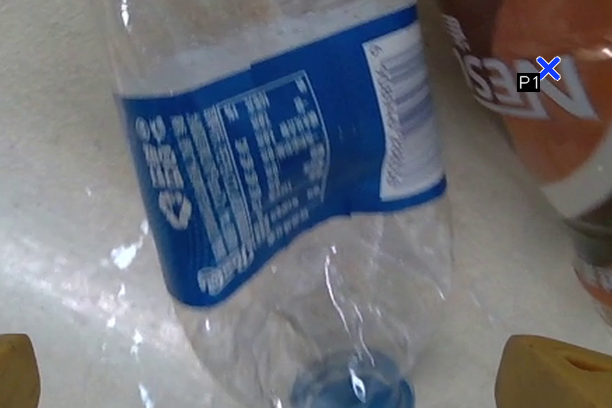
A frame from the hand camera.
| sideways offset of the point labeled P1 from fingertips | right by 1.8 inches |
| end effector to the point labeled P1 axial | 0.8 inches |
